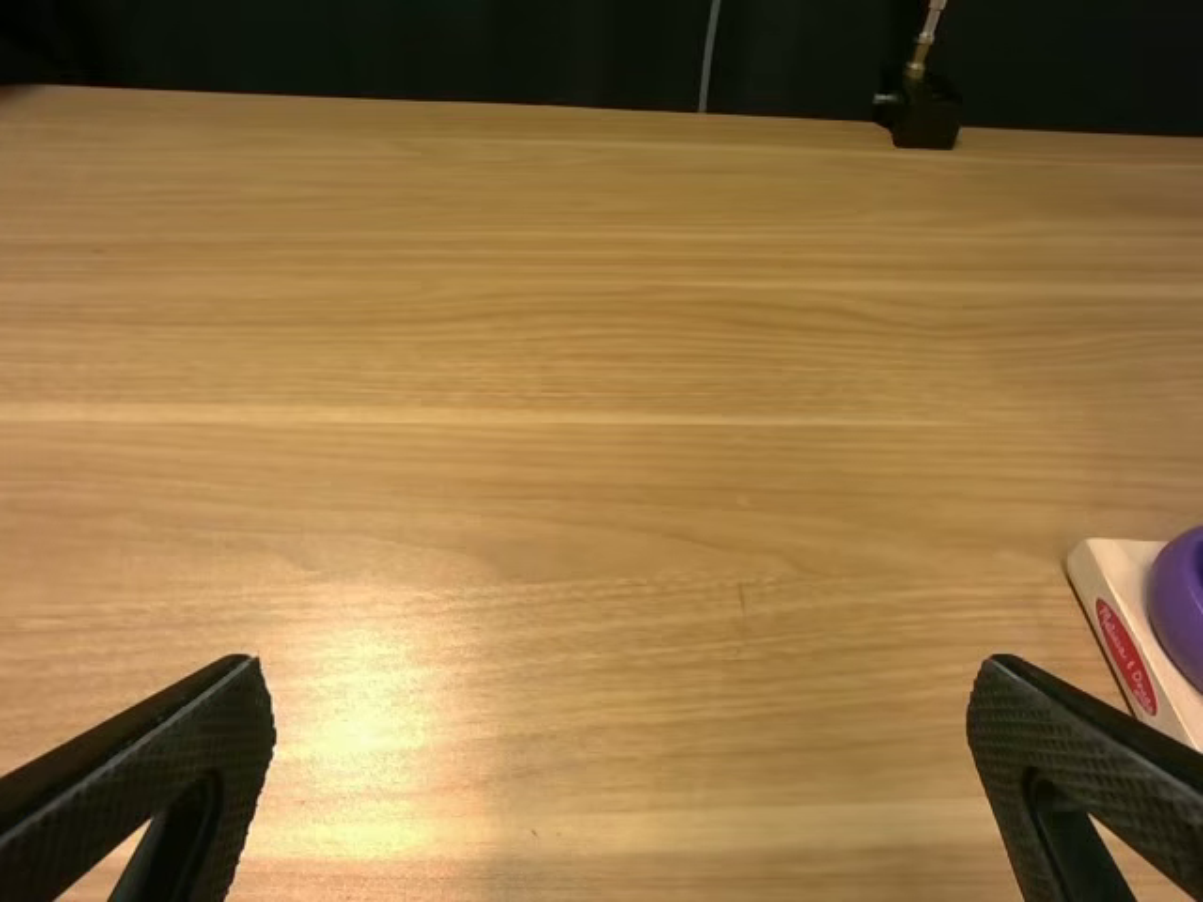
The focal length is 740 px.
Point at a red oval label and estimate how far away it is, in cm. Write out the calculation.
Position in the image: (1124, 658)
Endpoints: (1096, 600), (1153, 714)
Apparent size = √((1153 − 1096)² + (714 − 600)²) = 127 px
Physical size ≈ 3.8 cm
Depth = focal length × physical size / apparent size = 740 × 3.8 / 127 = 22.1 cm
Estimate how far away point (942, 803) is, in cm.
20.4
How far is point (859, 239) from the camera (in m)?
0.438
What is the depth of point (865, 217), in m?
0.459
